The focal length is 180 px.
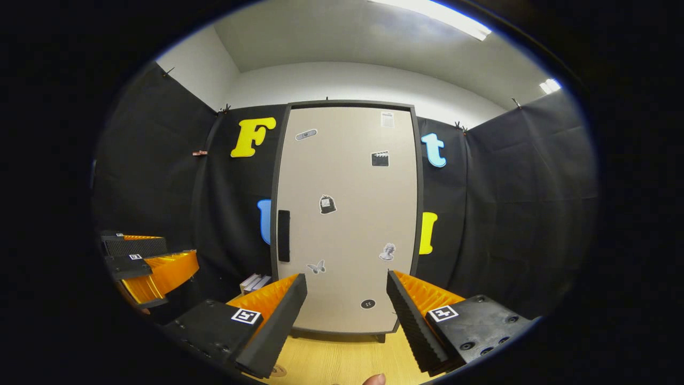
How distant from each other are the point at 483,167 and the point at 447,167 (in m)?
0.260

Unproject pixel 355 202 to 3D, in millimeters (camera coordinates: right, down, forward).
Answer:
(27, 15, 382)

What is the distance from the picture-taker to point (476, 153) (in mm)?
859

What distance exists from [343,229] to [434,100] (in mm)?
1431

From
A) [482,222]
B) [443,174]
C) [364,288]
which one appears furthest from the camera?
[443,174]

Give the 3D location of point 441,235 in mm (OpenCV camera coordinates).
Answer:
(637, 285, 950)

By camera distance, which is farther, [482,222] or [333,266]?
[482,222]

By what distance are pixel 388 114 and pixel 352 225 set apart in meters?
0.331

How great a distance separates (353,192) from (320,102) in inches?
11.69

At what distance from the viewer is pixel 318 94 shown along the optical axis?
1.107 m

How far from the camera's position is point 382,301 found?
364mm

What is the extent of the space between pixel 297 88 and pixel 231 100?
1.679 feet

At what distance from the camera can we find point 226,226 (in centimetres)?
82.2

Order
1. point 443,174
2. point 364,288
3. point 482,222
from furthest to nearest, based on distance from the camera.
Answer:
1. point 443,174
2. point 482,222
3. point 364,288

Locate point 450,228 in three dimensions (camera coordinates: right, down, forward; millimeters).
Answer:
(705, 233, 945)

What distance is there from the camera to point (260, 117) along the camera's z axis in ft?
2.844

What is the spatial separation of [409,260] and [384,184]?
0.215m

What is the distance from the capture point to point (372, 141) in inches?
15.25

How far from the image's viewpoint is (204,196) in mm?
776

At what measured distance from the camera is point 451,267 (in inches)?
36.24

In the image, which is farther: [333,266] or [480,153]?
[480,153]

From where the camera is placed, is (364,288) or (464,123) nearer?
(364,288)

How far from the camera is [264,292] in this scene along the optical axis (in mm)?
99
